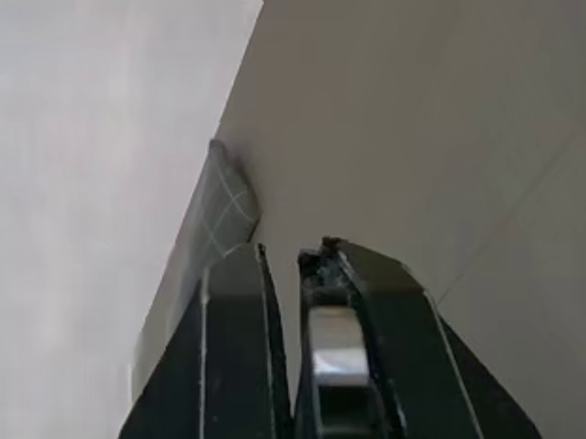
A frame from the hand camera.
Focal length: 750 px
How far back from the lens is pixel (x=149, y=36), in cm?
=> Somewhere near 88.8 cm.
Pixel (x=575, y=178) is how far from pixel (x=83, y=66), in cm?
=> ~73.6 cm
Let me check the distance from pixel (x=213, y=372) to pixel (x=370, y=390). Answer in cm.
=> About 1.4 cm.
i need the depth for pixel (x=575, y=178)
Answer in cm.
=> It's roughly 29.1 cm from the lens.
As seen in the photo, which lies farther from the camera: pixel (x=83, y=66) or pixel (x=213, y=372)?
=> Pixel (x=83, y=66) is the farther one.
please estimate depth for pixel (x=228, y=358)
Answer in cm.
=> It's 6.9 cm away.
